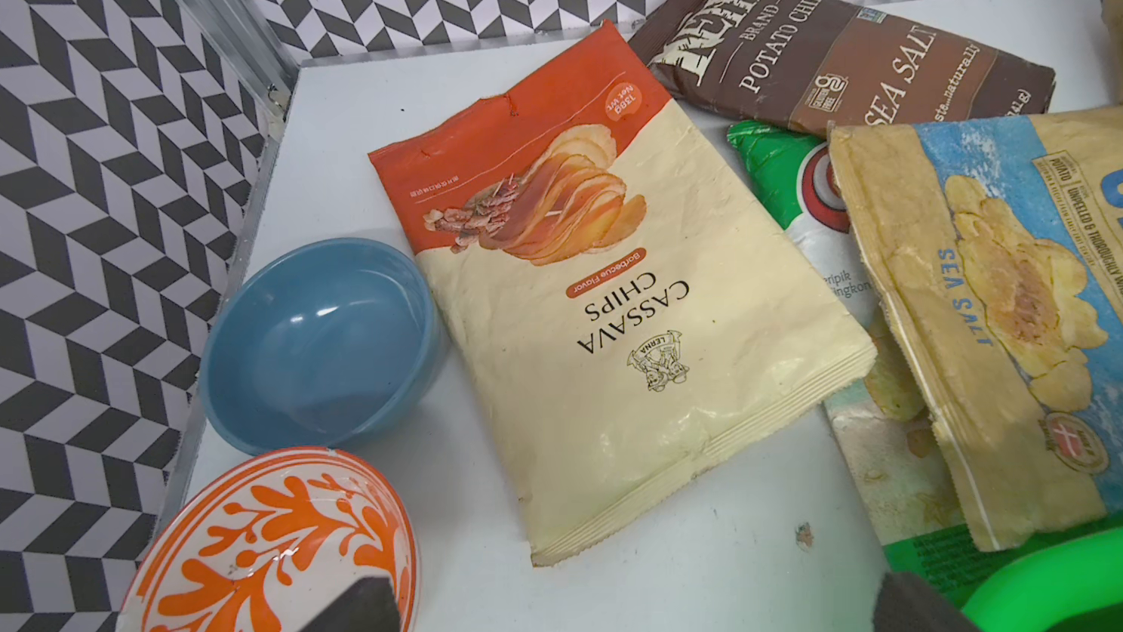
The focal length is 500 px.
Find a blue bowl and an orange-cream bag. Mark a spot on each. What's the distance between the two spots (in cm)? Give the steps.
Blue bowl: at (323, 347), depth ≈ 30.1 cm
Orange-cream bag: at (650, 328), depth ≈ 25.6 cm
Difference in the image plane ≈ 19.2 cm
Depth difference = 30.1 − 25.6 = 4.5 cm
Straight-line distance = √(difference in the image plane² + depth difference²) = √(19.2² + 4.5²) = 19.7 cm
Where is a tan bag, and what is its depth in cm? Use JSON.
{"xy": [1078, 256], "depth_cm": 28.6}
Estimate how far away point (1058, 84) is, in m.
0.380
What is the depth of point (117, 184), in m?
0.301
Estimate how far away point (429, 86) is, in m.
0.425
